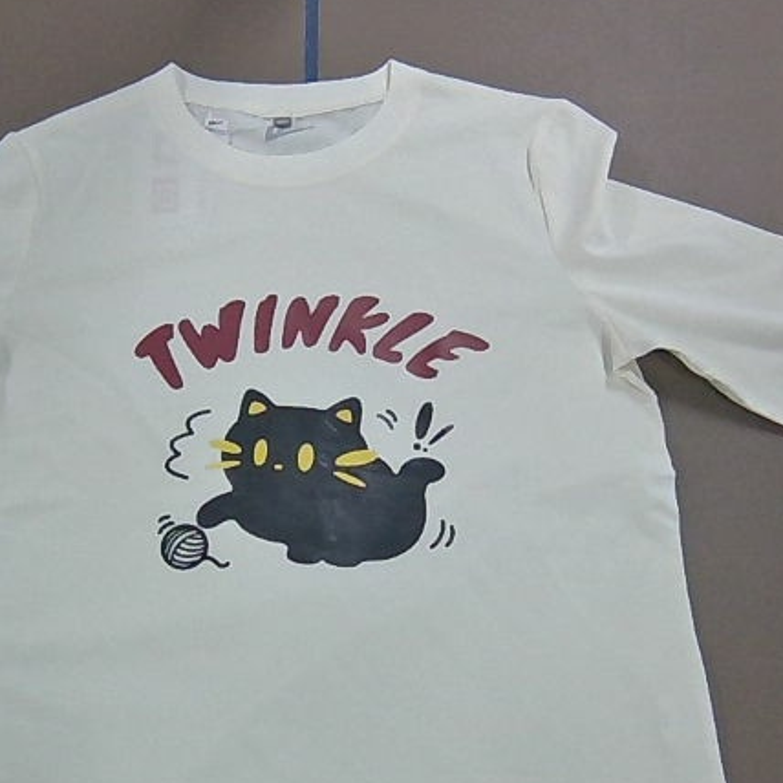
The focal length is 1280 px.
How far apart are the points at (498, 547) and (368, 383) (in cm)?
14.8
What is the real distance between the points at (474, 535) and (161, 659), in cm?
21.9
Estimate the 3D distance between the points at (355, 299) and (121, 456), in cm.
20.0
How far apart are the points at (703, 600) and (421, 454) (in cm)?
20.8
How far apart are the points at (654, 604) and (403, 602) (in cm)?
16.3
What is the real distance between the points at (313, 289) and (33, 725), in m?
0.357
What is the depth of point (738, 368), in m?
0.893
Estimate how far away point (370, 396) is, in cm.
88.6
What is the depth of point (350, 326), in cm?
90.3
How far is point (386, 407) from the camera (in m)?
0.884
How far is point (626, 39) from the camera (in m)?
0.995
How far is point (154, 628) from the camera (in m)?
0.822
